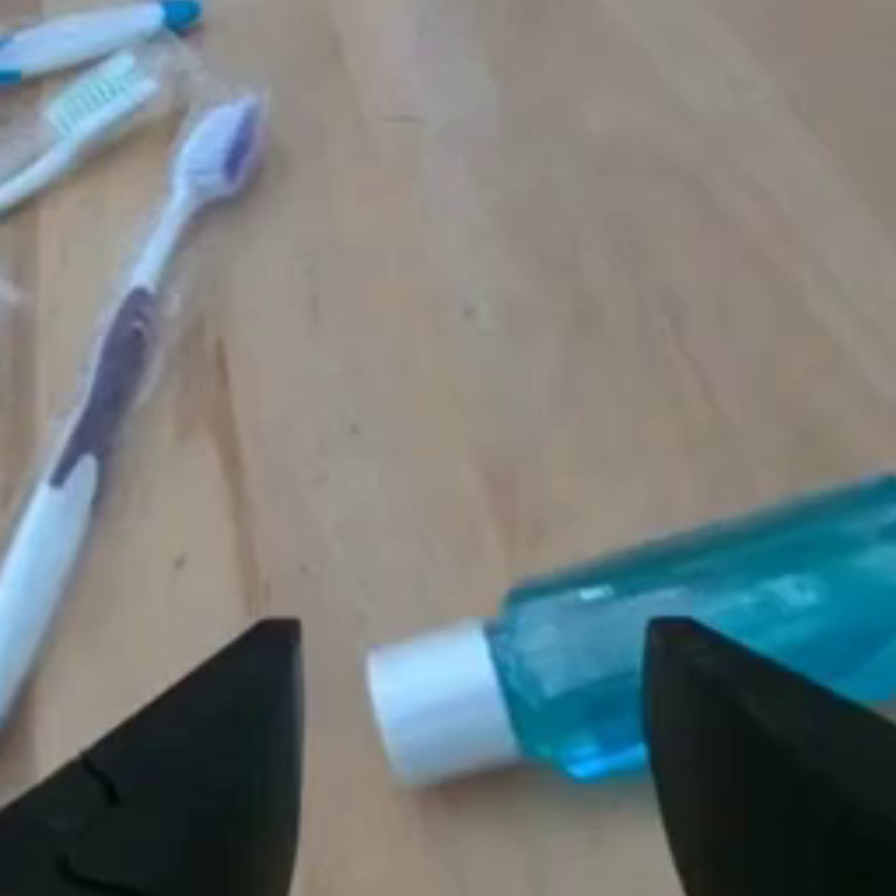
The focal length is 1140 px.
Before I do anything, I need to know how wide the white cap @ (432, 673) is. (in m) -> Approximately 0.019m.
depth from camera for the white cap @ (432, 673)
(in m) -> Approximately 0.175m.
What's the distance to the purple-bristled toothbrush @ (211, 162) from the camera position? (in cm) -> Approximately 28.6cm.
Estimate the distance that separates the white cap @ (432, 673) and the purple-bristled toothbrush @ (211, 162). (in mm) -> Approximately 163mm.
